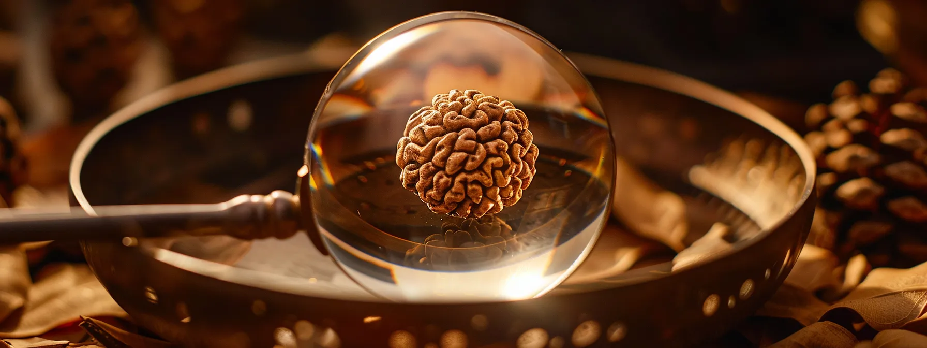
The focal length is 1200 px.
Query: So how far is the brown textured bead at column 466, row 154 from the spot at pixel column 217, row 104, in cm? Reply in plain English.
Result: Going straight from the brown textured bead at column 466, row 154 to the spot at pixel column 217, row 104 covers 9.8cm.
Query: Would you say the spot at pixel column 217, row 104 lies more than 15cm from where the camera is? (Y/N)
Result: Y
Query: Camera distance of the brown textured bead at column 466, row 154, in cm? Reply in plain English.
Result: The brown textured bead at column 466, row 154 appears at a camera distance of 21.1cm.
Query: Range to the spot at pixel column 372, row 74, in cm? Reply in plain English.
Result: The estimated depth of the spot at pixel column 372, row 74 from the camera is 22.3cm.
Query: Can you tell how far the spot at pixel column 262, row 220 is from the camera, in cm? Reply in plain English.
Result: The scene depth at the spot at pixel column 262, row 220 is 21.0cm.
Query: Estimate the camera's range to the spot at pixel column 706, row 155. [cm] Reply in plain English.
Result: The depth of the spot at pixel column 706, row 155 is 28.0cm.
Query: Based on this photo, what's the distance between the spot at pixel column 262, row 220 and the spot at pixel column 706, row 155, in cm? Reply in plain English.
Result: The Euclidean distance from the spot at pixel column 262, row 220 to the spot at pixel column 706, row 155 measures 11.6cm.
